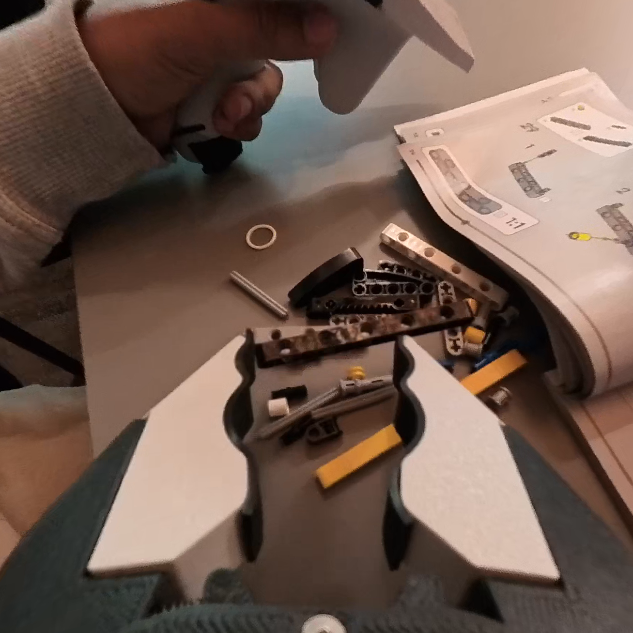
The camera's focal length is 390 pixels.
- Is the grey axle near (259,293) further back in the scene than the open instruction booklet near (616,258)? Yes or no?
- yes
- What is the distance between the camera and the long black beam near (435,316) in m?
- The camera is 0.158 m from the long black beam near (435,316).
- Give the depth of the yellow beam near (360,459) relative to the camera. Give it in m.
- The camera is 0.151 m from the yellow beam near (360,459).
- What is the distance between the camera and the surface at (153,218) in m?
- 0.241 m from the camera.
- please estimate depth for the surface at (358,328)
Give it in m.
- It's roughly 0.156 m from the lens.
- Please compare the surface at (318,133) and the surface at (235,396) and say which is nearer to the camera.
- The surface at (235,396) is nearer the lens.
